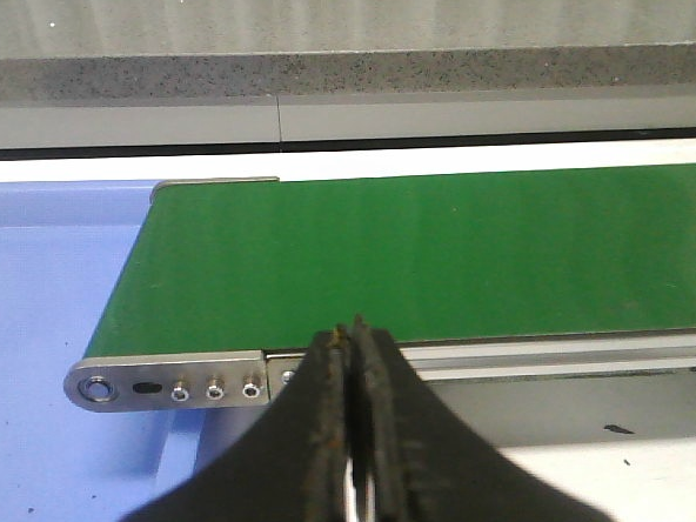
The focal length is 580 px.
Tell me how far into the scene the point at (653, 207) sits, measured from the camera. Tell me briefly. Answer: The point at (653, 207) sits 332 millimetres from the camera.
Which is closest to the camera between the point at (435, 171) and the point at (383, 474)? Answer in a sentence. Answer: Comparing the point at (435, 171) and the point at (383, 474), the smaller distance from the camera belongs to the point at (383, 474).
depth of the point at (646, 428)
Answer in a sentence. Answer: In camera coordinates, the point at (646, 428) has a depth of 297 millimetres.
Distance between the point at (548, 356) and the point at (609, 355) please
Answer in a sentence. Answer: A string stretched from the point at (548, 356) to the point at (609, 355) would measure 28 millimetres.
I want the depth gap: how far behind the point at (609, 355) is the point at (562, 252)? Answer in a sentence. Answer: Along the depth axis, the point at (562, 252) lies beyond the point at (609, 355) by 42 millimetres.
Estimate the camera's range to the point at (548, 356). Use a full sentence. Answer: The camera's distance to the point at (548, 356) comes out to 252 millimetres.
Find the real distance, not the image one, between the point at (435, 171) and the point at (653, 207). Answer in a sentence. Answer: A straight line from the point at (435, 171) to the point at (653, 207) would be 209 millimetres long.
